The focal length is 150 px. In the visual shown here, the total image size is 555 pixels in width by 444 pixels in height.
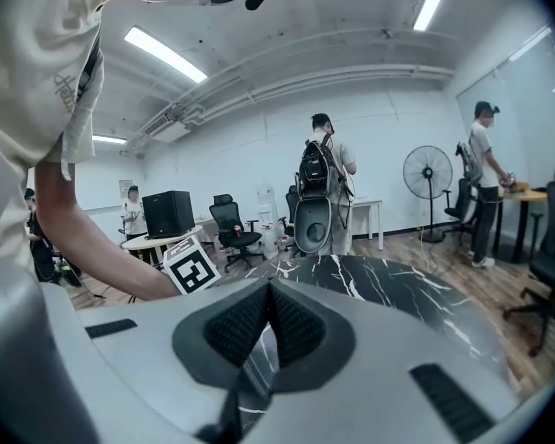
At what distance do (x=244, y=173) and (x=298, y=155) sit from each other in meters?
1.130

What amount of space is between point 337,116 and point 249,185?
6.830ft

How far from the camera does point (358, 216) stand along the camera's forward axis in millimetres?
2438

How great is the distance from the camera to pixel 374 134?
2075 millimetres

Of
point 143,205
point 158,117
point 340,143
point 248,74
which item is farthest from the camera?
point 158,117

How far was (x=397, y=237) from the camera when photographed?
7.264 feet

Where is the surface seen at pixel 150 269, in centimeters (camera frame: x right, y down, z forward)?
(-20.2, 8.2, 19.4)

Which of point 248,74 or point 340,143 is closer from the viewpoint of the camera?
point 340,143

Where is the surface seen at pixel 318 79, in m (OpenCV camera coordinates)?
(0.669, -2.140, 1.693)

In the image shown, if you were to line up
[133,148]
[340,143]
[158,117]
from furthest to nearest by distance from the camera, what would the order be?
1. [133,148]
2. [158,117]
3. [340,143]

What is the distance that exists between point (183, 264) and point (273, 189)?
8.717ft

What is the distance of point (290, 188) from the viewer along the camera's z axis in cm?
251.9

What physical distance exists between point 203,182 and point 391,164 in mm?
3815

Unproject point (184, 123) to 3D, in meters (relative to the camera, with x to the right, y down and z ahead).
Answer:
(-1.985, -2.087, 2.486)

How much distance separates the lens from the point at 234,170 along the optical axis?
2906 mm

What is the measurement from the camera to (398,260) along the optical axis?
160.9 centimetres

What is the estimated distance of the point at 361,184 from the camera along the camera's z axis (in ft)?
7.626

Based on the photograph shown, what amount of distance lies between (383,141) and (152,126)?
4.590m

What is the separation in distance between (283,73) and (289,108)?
27.53 inches

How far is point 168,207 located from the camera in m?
1.296

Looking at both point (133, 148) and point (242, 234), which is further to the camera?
point (133, 148)

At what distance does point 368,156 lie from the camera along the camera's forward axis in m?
2.190
